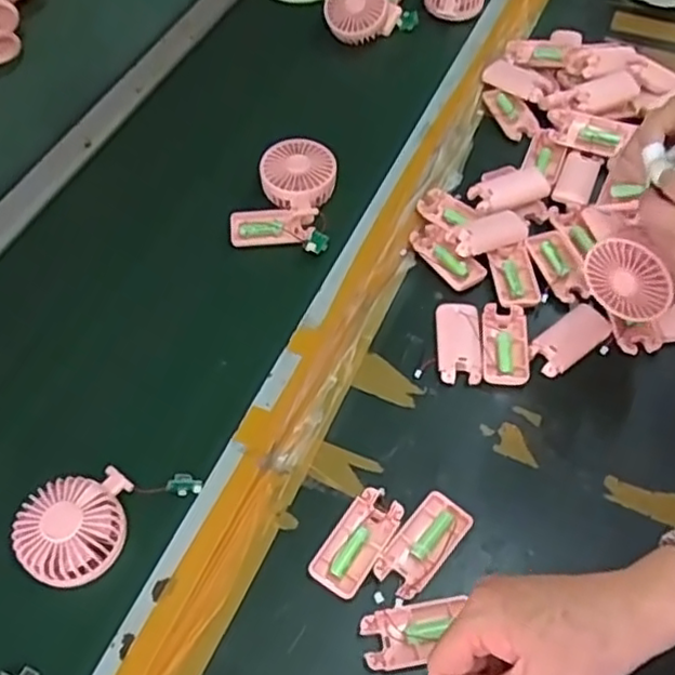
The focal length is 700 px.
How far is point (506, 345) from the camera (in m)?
0.728
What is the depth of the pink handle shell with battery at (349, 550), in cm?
61.6
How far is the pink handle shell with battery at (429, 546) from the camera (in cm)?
61.4
